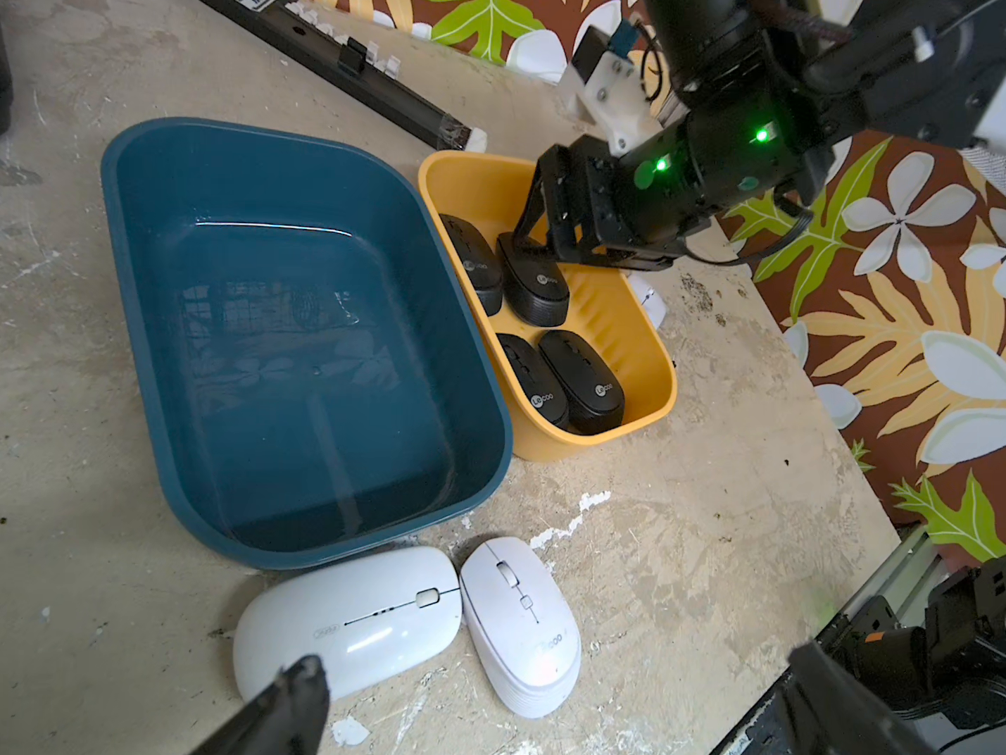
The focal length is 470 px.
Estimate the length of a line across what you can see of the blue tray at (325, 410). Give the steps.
Actual size: about 16.9 cm
Edges: (136, 364), (461, 292)
Apparent size = sqrt((461 - 136)^2 + (364 - 292)^2) = 333 px
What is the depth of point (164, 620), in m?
0.22
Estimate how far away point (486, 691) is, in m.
0.28
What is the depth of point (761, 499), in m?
0.50
